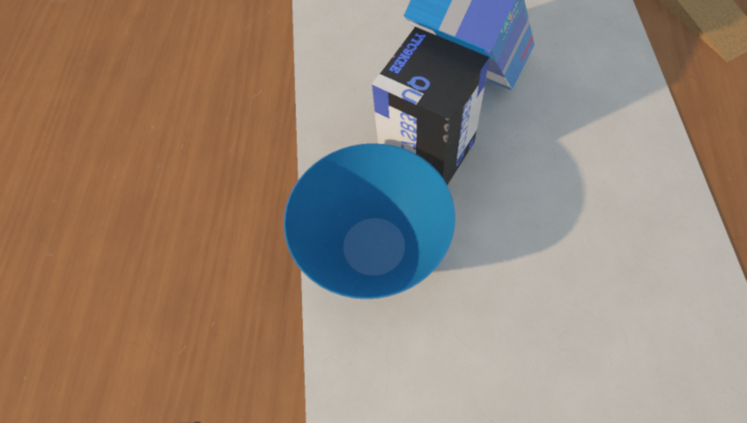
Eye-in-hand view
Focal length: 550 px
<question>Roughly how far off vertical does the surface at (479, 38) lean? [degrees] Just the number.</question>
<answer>59</answer>
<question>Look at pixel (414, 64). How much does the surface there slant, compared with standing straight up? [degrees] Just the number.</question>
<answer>90</answer>
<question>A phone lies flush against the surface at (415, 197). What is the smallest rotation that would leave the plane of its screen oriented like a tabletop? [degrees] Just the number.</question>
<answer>57</answer>
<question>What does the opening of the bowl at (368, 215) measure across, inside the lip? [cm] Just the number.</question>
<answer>10.9</answer>
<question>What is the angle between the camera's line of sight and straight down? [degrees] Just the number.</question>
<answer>26</answer>
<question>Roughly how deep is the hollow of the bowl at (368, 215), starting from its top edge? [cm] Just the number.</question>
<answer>5.2</answer>
